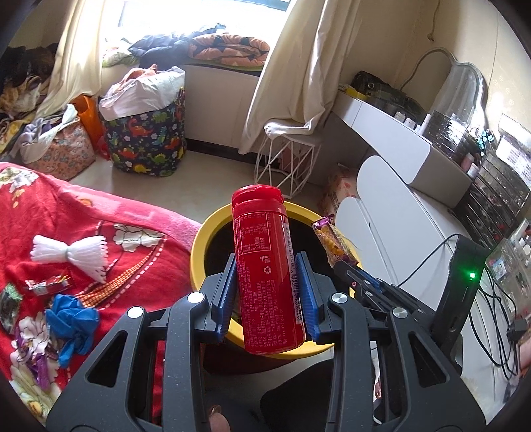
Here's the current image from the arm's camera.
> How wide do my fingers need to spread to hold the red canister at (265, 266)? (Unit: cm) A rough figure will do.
3 cm.
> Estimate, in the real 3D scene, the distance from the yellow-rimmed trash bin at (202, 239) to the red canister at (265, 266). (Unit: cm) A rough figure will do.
19 cm.
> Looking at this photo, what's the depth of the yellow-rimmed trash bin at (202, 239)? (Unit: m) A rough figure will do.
0.27 m.
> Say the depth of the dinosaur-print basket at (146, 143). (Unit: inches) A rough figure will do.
36 in.
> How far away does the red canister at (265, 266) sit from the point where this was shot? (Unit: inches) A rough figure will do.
4 in.
